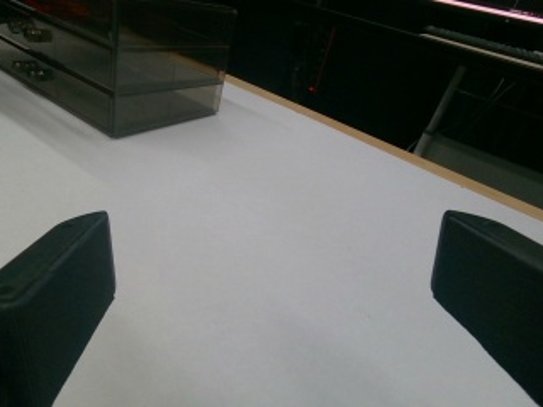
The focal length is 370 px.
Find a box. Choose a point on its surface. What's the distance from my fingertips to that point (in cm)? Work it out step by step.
Where the fingertips would meet: pixel (271, 225), depth ≈ 11.2 cm
Box: pixel (112, 58), depth ≈ 26.4 cm
Ahead = object depth − fingertip depth = 26.4 − 11.2 = 15.2 cm
Right of the fingertips ≈ -10.2 cm
Down from the fingertips ≈ -11.1 cm
Distance = √(ahead² + right² + down²) = √(15.2² + (-10.2)² + (-11.1)²) = 21.4 cm
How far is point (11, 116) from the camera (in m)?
0.293
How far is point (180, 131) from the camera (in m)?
0.337
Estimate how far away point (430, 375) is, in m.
0.167
